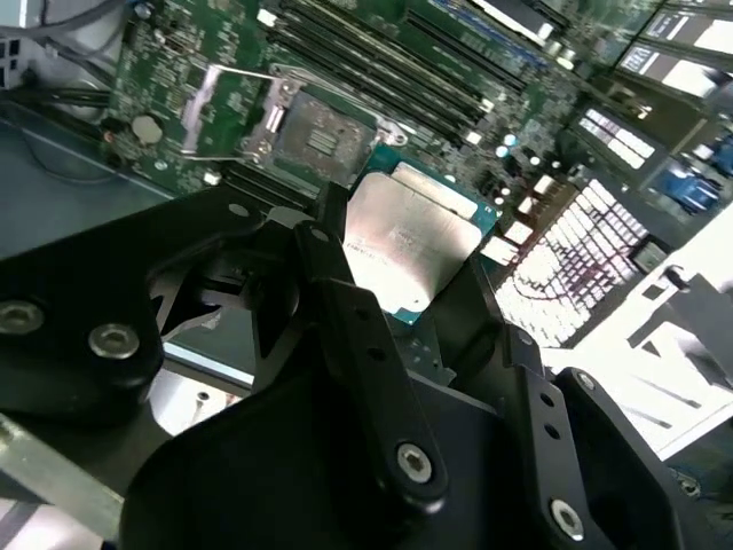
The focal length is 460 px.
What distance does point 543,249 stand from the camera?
12.21 inches

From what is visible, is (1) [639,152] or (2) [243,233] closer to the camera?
(2) [243,233]

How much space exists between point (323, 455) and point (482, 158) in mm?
295

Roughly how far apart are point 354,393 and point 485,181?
29.2 cm

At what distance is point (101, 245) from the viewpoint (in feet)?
0.26

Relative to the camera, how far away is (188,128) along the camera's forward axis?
263 millimetres

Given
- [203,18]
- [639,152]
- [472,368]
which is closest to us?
[472,368]

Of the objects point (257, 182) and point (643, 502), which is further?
point (257, 182)

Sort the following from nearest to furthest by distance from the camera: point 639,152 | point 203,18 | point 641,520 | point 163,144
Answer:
1. point 641,520
2. point 639,152
3. point 203,18
4. point 163,144

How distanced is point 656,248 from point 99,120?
375 mm

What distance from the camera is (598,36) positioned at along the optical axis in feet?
0.92

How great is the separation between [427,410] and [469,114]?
0.26 meters

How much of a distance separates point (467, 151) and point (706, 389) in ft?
1.26

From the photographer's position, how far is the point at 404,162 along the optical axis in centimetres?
14.2

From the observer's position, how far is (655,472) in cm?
9.1

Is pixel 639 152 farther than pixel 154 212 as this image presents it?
Yes

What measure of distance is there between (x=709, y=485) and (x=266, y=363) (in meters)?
2.55

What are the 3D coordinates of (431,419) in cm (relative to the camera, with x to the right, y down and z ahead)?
(1.2, 2.7, 8.3)

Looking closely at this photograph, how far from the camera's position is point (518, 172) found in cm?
32.5

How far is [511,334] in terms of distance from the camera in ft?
0.40

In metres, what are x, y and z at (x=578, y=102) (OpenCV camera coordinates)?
(0.143, -0.113, 0.302)

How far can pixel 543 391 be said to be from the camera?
0.322ft

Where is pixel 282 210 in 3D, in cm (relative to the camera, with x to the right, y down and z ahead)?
(-2.3, -1.7, 12.8)
